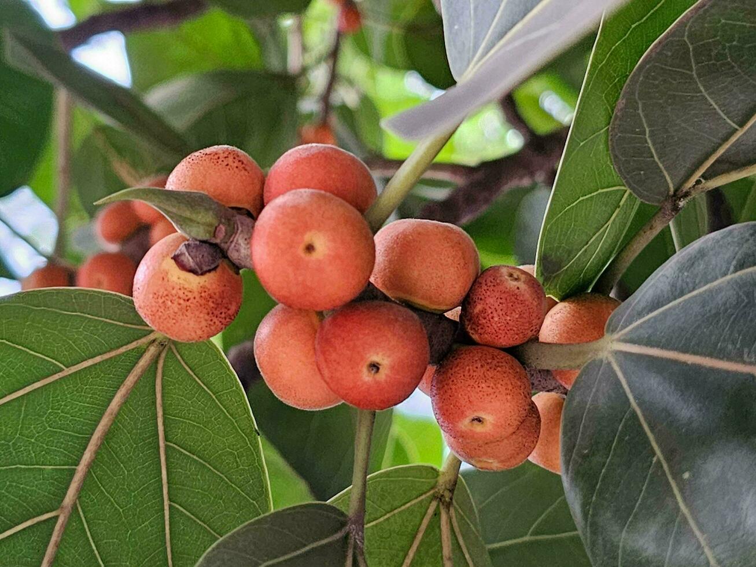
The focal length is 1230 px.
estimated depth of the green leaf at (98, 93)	11.3 inches.
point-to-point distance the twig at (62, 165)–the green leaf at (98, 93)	1.9 inches.
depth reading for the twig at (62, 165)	13.0 inches.
